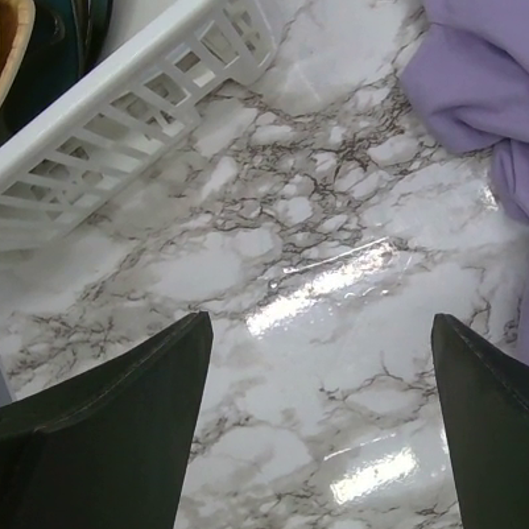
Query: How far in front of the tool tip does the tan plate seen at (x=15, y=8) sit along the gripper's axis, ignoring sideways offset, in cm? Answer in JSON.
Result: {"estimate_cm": 23.6}
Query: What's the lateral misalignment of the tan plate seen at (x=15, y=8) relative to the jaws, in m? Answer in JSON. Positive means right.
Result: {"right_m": -0.193}
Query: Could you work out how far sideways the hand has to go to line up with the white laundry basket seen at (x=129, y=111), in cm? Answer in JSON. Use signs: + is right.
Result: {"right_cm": -13.1}
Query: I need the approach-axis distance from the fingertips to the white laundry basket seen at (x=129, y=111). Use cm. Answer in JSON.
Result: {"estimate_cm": 20.5}
